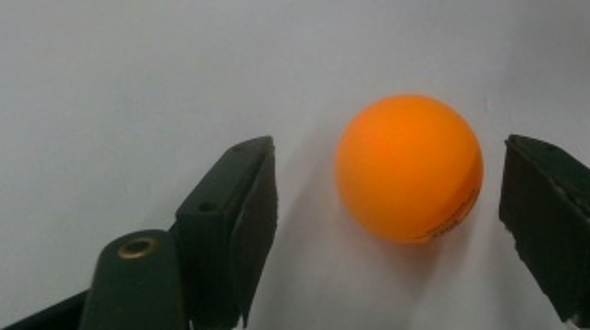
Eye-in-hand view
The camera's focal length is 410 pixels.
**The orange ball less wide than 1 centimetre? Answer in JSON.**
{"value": false}

